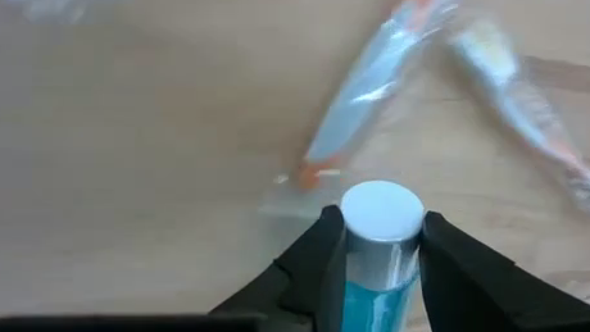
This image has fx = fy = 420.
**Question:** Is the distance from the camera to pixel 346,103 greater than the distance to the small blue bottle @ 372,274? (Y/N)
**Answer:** Y

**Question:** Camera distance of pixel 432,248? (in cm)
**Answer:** About 8.6 centimeters from the camera.

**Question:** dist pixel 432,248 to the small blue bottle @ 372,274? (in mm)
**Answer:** It comes to 24 millimeters.

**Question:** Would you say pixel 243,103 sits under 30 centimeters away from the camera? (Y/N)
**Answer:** Y

